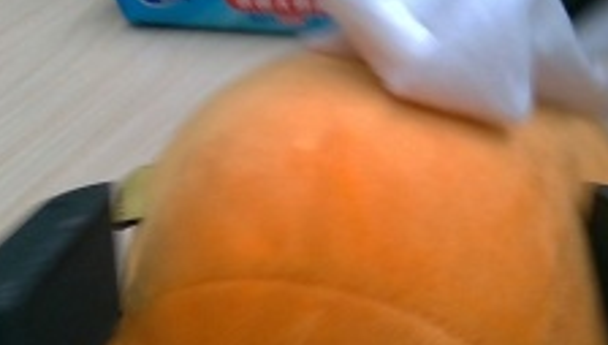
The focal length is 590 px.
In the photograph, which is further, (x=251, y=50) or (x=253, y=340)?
(x=251, y=50)

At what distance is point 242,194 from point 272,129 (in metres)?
0.01

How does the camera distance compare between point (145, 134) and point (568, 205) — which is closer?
point (568, 205)

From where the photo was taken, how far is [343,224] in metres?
0.08

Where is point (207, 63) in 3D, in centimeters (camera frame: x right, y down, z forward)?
(-4.9, -5.5, 29.8)

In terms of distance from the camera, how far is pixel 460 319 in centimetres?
7.1

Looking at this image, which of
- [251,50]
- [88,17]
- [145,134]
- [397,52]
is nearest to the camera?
[397,52]

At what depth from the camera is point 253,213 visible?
88mm

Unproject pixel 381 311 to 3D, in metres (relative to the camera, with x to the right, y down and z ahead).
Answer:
(0.009, 0.017, 0.072)

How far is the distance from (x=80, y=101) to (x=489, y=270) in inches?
9.81

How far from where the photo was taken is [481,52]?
0.09 metres

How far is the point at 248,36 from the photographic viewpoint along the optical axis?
1.026 ft

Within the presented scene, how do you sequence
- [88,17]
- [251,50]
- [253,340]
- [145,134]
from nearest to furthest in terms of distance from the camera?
[253,340] → [145,134] → [251,50] → [88,17]

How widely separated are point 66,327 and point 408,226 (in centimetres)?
4.4

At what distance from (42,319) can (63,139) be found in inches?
8.46

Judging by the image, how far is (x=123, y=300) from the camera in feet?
0.28

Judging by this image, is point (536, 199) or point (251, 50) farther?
point (251, 50)

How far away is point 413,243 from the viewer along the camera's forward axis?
7.5 cm

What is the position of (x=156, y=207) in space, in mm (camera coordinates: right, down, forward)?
(-22, 5, 89)

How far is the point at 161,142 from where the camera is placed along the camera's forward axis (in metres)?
0.26

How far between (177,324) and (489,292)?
4.1 cm

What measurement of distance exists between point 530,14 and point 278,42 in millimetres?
226

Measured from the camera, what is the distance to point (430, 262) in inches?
2.90
